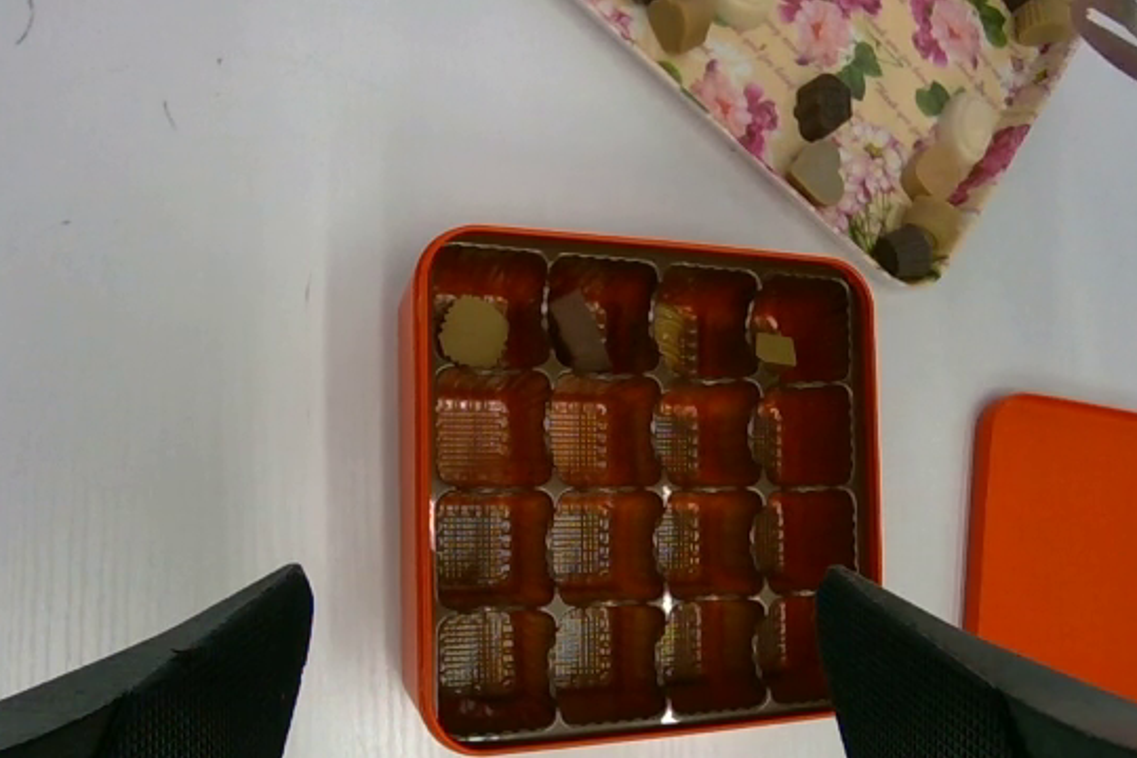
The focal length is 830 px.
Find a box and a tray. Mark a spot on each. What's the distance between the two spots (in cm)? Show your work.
Box: at (420, 512), depth ≈ 27.6 cm
Tray: at (895, 47), depth ≈ 40.2 cm
Difference in the image plane ≈ 30.7 cm
Depth difference = 40.2 − 27.6 = 12.6 cm
Straight-line distance = √(difference in the image plane² + depth difference²) = √(30.7² + 12.6²) = 33.2 cm
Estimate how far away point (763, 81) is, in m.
0.378
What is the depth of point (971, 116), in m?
0.401
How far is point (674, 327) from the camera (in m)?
0.341
